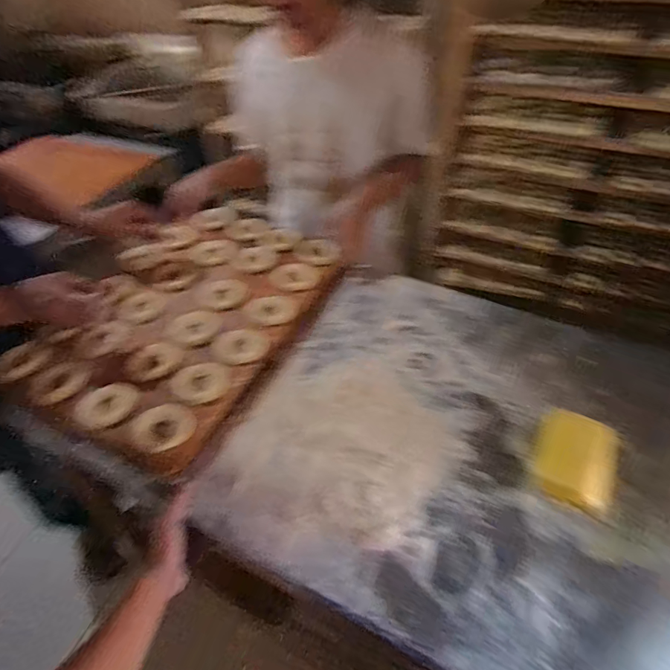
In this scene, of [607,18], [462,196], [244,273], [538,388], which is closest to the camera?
[538,388]

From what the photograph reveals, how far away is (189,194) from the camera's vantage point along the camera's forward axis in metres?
1.08

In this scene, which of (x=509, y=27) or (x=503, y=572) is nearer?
(x=503, y=572)

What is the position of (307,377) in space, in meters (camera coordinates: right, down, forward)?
(-0.049, 0.075, 0.780)

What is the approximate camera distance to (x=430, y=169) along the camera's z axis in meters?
1.56

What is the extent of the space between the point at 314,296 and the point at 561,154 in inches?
45.31

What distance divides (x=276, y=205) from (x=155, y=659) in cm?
95.9

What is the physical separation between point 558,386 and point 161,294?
76.3cm

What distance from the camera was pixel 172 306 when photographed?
0.89m

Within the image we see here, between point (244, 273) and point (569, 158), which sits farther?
point (569, 158)

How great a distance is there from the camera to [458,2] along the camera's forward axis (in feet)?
4.20

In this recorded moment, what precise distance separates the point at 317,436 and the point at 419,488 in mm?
173

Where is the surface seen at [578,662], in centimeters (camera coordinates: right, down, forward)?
(26.9, 36.2, 49.3)

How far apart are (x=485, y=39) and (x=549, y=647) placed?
1582mm

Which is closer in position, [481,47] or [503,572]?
[503,572]

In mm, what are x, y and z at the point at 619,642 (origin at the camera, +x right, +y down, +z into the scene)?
(323, 350, 506)

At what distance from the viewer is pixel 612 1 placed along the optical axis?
1.21 metres

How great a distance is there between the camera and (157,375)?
2.507ft

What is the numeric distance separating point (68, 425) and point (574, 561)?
2.489ft

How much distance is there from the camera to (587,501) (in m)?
0.61

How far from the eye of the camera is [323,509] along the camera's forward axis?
2.066ft

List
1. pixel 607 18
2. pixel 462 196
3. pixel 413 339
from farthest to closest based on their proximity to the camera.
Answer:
pixel 462 196 > pixel 607 18 > pixel 413 339

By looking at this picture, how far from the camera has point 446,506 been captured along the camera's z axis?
62.7cm
